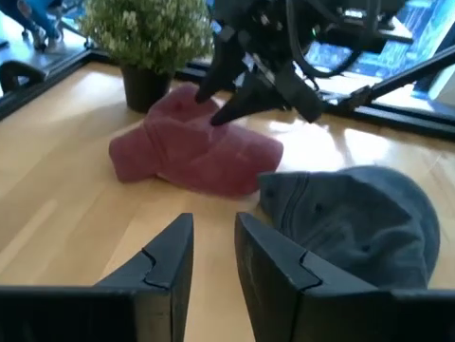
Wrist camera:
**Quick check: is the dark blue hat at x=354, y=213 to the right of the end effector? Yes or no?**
Yes

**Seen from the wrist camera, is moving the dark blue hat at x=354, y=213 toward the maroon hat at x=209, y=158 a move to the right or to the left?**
left

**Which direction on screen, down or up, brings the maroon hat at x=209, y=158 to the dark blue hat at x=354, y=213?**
down

